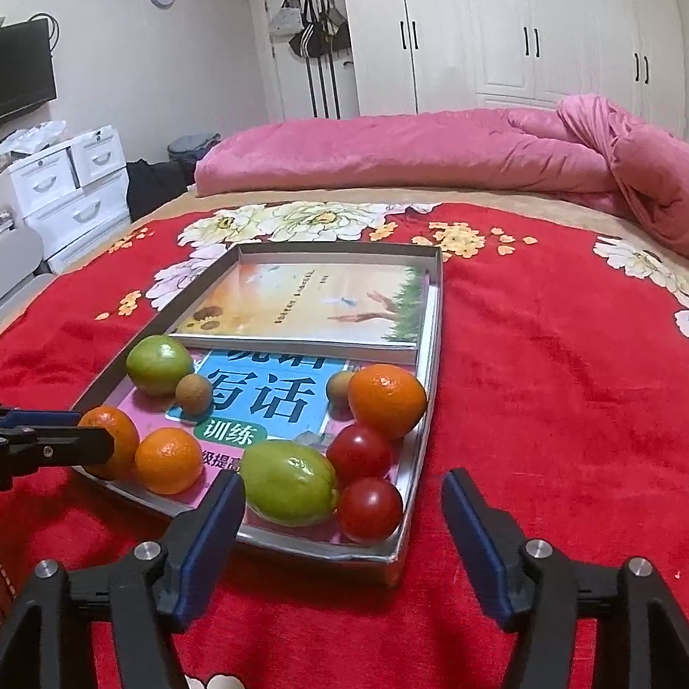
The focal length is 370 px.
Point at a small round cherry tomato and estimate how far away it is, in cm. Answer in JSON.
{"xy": [372, 505], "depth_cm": 15.2}
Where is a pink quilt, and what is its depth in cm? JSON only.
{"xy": [604, 143], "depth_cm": 48.2}
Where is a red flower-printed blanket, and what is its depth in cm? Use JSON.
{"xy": [598, 403], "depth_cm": 20.4}
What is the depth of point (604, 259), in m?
0.328
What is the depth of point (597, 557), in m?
0.134
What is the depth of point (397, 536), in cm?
13.8
